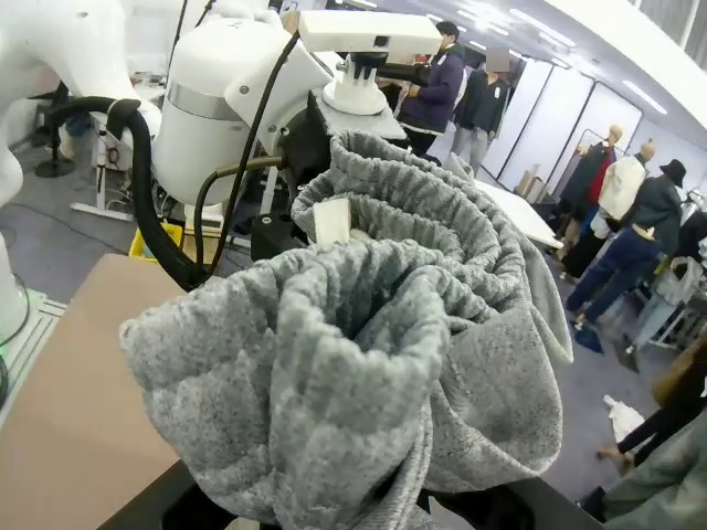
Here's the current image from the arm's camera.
Question: Distance of the surface at (640, 275) from the lens?
Answer: Roughly 2.58m

Question: How far is the surface at (586, 31) from me, looking through this camera?
Answer: Roughly 3.12m

Question: What's farther from the viewpoint: the surface at (683, 118) or the surface at (60, 214)?
Answer: The surface at (683, 118)

